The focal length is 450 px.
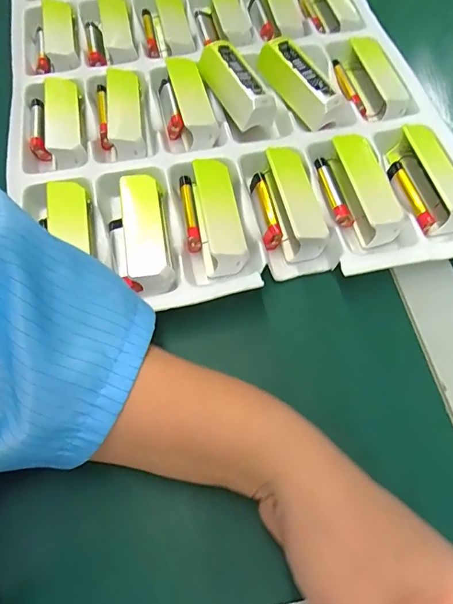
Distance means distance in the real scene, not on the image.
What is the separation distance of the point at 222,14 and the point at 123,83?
4.50 inches

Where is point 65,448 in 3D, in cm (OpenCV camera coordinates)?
(-7.1, 6.5, 19.7)

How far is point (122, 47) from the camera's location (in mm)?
368

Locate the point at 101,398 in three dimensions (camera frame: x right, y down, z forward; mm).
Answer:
(-54, 42, 193)

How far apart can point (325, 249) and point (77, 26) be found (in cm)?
30.6

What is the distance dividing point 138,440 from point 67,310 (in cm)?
6.5

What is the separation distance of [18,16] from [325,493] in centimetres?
46.1

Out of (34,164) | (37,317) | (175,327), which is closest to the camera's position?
(37,317)

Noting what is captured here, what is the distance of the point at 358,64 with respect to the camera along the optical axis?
377 millimetres

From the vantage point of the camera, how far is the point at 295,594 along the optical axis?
0.691 ft

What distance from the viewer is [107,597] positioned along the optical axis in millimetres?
213

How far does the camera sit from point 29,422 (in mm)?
188

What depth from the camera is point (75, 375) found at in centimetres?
19.0

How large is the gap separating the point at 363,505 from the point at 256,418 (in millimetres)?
53

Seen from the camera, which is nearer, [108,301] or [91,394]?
[91,394]

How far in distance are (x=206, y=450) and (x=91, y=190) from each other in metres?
0.196

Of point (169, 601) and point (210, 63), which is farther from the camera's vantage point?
point (210, 63)

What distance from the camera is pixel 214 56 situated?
0.340 metres

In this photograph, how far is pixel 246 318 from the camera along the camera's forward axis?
291 millimetres

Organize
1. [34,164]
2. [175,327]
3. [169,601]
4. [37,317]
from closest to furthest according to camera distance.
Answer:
[37,317] → [169,601] → [175,327] → [34,164]

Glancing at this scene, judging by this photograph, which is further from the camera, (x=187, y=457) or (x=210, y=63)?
(x=210, y=63)

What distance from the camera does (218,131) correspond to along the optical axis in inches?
13.23

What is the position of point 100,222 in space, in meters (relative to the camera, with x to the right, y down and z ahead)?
(-0.084, -0.053, 0.299)
